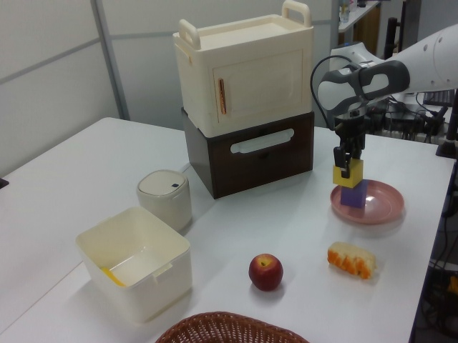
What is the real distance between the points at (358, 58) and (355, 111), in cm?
13.8
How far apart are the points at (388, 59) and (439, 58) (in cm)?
10.9
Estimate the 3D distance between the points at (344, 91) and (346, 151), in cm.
27.1
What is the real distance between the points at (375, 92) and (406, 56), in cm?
9.0
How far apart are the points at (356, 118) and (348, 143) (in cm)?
6.6
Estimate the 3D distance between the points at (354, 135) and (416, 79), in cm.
34.2
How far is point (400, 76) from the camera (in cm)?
79.9
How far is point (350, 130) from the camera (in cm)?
112.0
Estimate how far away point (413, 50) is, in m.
0.79
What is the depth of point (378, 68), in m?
0.83
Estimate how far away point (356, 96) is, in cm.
90.5
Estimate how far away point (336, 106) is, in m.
0.96
